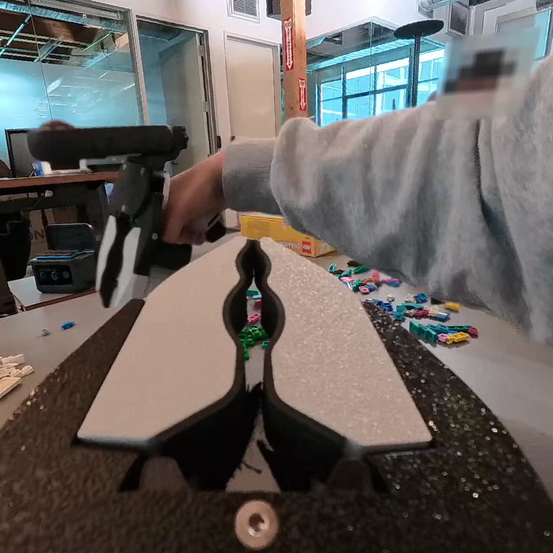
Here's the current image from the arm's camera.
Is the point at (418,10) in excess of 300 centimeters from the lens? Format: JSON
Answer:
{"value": true}
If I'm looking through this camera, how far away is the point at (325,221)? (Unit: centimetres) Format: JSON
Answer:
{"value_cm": 30.2}
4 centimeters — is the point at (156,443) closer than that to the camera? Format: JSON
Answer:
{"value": false}
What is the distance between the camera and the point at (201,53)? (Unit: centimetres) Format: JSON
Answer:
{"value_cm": 437.7}
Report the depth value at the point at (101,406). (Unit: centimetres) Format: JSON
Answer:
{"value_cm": 6.7}
